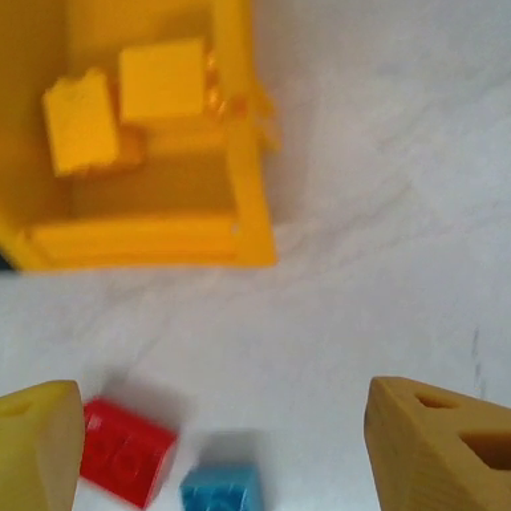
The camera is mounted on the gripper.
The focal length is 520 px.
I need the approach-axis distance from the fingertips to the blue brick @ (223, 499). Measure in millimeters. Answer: 81 mm
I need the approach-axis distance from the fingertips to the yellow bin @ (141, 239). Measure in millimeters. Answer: 126 mm
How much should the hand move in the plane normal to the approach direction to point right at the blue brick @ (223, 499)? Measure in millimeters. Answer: Right by 2 mm; down by 143 mm
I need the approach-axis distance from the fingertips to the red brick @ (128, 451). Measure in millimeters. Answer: 98 mm
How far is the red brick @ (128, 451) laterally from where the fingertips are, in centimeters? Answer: Left by 4.2 cm
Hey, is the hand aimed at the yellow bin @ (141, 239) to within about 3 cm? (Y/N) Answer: N
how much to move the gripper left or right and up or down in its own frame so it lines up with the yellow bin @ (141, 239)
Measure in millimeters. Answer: Left by 33 mm; down by 36 mm
